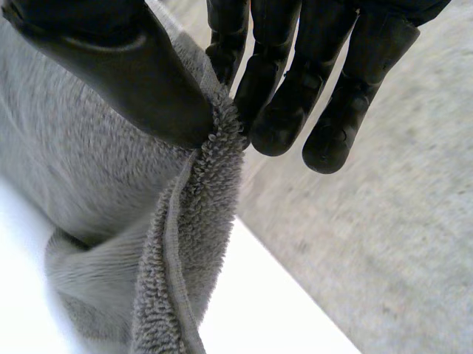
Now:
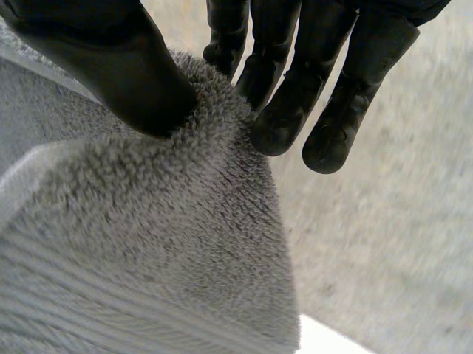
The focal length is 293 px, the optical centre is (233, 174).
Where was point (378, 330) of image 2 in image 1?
[331, 291]
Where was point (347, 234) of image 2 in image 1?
[338, 209]
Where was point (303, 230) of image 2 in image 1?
[302, 192]
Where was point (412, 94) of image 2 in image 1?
[453, 105]
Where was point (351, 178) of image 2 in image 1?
[362, 162]
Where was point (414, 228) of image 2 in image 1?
[396, 224]
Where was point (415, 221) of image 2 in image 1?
[401, 219]
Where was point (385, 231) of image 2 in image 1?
[371, 218]
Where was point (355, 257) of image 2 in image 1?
[337, 230]
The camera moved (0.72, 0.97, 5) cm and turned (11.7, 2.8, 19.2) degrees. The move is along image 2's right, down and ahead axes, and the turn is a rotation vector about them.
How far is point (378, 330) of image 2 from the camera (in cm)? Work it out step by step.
Same point in image 1: (331, 291)
Lens distortion: small
Without the rotation = (331, 291) rotated by (-11.7, -2.8, -19.2) degrees = (370, 322)
Parallax in x = 370 - 378 = -8 px, too small to triangulate
Estimated depth ≈ 54.3 cm
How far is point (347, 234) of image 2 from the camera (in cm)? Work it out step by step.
Same point in image 1: (338, 209)
Lens distortion: small
Without the rotation = (338, 209) rotated by (-11.7, -2.8, -19.2) degrees = (341, 234)
Parallax in x = 341 - 347 = -6 px, too small to triangulate
Estimated depth ≈ 57.1 cm
